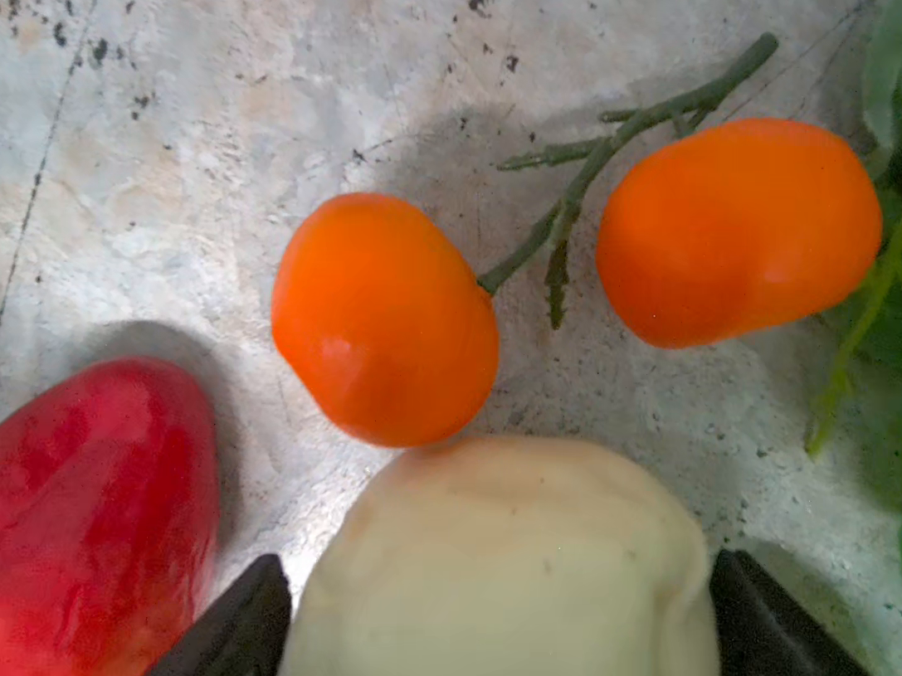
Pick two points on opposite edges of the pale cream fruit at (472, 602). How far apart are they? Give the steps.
Real span: about 5.7 cm
Endpoints: (300, 602), (712, 602)
Span in pixels = 712 - 300 = 412 px
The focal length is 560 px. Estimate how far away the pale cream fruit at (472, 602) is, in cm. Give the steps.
Distance from the camera = focal length * real span / span in pixels = 560 * 5.7 / 412 = 7.7 cm
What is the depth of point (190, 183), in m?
0.129
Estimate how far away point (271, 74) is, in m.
0.126
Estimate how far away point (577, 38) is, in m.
0.117
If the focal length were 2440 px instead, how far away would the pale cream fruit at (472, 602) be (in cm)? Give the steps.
Distance from the camera = focal length * real span / span in pixels = 2440 * 5.7 / 412 = 33.8 cm
